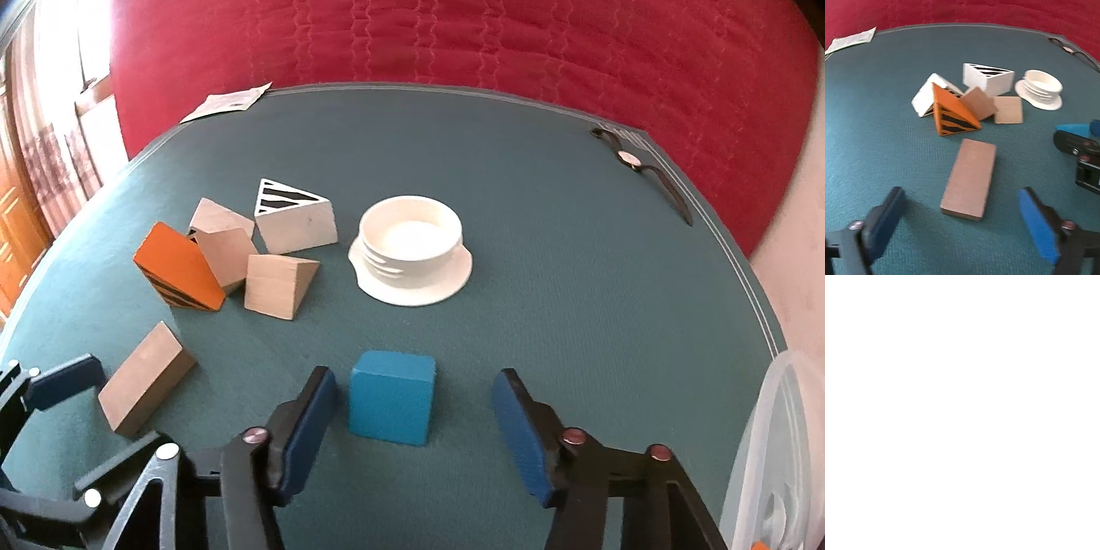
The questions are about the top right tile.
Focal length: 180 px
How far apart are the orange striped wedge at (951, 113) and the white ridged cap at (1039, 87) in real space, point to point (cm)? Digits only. 11.3
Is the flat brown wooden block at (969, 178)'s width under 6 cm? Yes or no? yes
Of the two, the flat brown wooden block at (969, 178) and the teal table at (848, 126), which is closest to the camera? flat brown wooden block
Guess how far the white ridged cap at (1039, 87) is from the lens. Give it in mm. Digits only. 182
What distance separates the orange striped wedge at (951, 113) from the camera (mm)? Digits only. 140
